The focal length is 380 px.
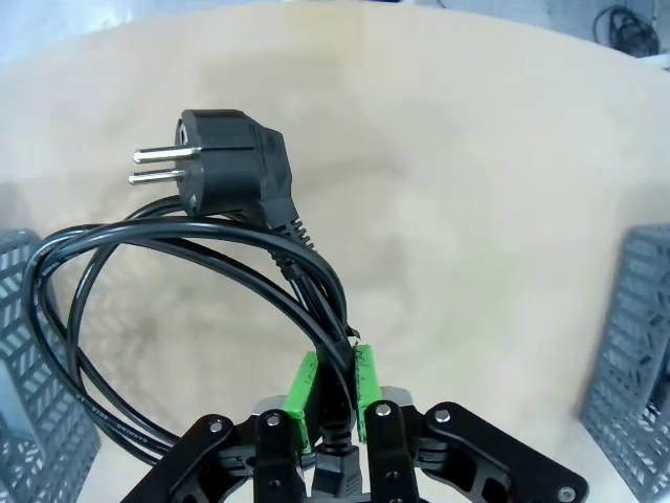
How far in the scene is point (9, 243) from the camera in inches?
6.89

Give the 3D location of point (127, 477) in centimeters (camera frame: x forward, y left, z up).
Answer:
(26.8, 18.9, -20.1)

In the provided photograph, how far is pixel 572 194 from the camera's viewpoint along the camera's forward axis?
0.226 m

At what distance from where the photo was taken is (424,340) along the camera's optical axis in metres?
0.247

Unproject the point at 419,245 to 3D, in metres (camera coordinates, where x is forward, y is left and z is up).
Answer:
(0.228, -0.052, 0.007)

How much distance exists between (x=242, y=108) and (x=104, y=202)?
0.104 metres

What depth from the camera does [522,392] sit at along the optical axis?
27.0 cm

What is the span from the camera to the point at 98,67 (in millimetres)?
180

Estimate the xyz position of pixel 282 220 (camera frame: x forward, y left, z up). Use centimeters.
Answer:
(12.6, 1.8, 1.2)

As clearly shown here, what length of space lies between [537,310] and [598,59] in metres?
0.194

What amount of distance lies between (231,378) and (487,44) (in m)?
0.274

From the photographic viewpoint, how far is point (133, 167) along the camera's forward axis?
200mm

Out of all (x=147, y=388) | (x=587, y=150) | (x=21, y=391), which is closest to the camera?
(x=21, y=391)

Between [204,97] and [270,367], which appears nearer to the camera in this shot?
[204,97]

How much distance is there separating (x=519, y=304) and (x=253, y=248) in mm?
185

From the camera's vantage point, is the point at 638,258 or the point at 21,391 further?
the point at 638,258

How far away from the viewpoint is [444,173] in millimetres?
216

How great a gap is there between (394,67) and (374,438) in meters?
0.189

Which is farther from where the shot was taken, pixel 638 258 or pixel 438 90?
pixel 638 258

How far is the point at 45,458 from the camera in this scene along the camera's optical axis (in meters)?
0.170

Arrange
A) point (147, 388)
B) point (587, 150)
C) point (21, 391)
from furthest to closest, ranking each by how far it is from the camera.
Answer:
point (147, 388) > point (587, 150) > point (21, 391)

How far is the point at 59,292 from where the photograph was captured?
219mm

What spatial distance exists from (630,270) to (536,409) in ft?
0.462
